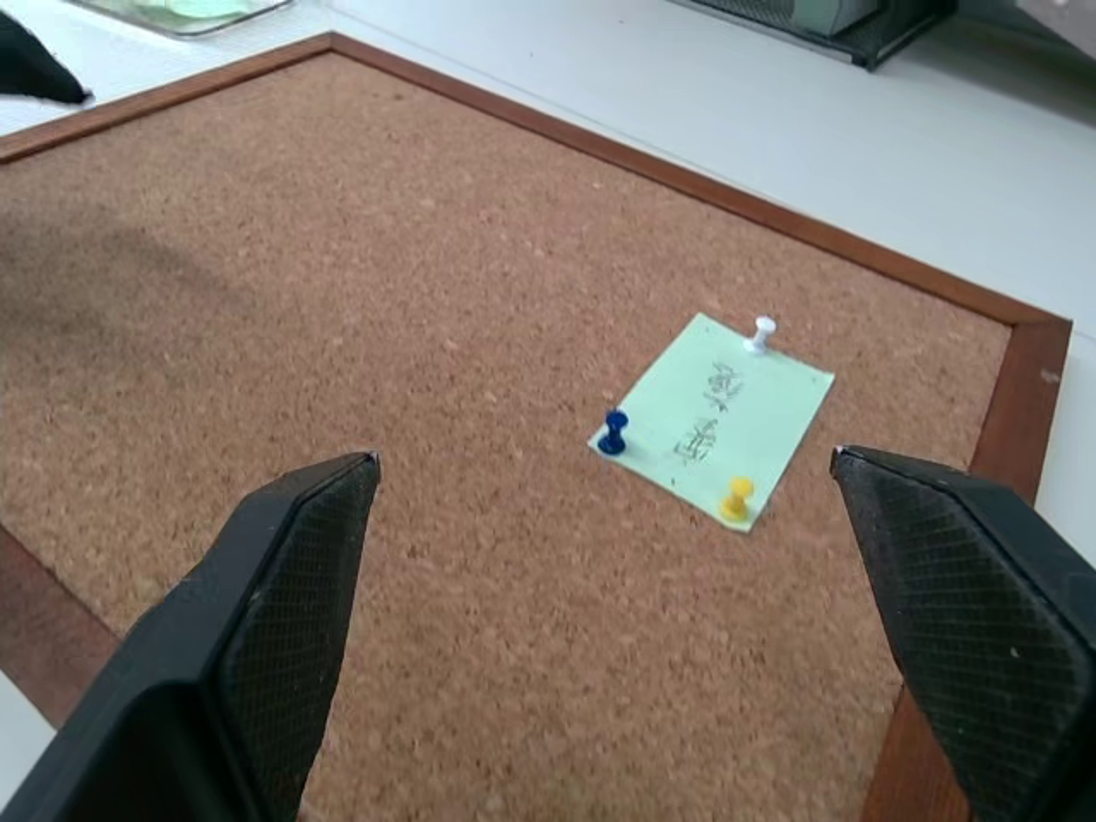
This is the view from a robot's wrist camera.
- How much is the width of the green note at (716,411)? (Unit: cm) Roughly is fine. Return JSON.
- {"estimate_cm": 5}
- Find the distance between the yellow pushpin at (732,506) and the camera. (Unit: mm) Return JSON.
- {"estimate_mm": 178}
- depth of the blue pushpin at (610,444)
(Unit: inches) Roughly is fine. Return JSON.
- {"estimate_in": 8}
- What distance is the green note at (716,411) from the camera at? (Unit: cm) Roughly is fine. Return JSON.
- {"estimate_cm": 20}
